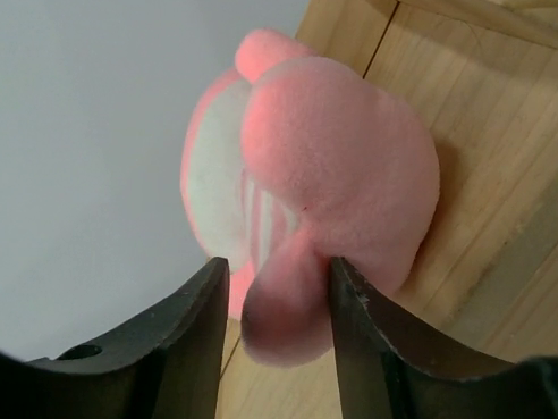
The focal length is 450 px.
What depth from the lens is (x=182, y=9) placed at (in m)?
0.420

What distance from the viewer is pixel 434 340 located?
3.20 inches

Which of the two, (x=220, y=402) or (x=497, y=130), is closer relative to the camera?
(x=497, y=130)

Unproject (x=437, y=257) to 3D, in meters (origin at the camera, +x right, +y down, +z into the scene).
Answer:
(0.056, 0.017, 0.155)

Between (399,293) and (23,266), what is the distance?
528mm

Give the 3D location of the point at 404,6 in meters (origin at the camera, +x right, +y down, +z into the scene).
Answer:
(0.073, -0.118, 0.254)

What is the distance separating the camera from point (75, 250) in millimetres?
546

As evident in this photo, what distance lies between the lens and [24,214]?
1.695 feet

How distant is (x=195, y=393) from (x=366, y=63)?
23.9 cm

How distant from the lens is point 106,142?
48.0cm

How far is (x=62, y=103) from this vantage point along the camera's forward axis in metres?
0.457

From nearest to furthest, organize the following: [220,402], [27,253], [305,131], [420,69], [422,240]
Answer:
1. [305,131]
2. [422,240]
3. [420,69]
4. [220,402]
5. [27,253]

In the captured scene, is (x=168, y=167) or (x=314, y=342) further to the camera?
(x=168, y=167)

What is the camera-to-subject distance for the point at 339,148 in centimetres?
12.9

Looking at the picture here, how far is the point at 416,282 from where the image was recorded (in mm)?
163

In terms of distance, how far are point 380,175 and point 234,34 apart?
0.348m

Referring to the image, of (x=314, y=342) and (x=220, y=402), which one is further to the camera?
(x=220, y=402)

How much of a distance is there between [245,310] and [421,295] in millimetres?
63

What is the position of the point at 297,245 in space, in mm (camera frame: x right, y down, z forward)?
(6, 11, 138)

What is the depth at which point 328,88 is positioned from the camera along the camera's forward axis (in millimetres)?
128

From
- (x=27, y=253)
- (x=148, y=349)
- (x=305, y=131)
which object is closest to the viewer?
(x=148, y=349)

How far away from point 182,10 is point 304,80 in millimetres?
345

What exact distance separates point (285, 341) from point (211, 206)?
0.303 ft
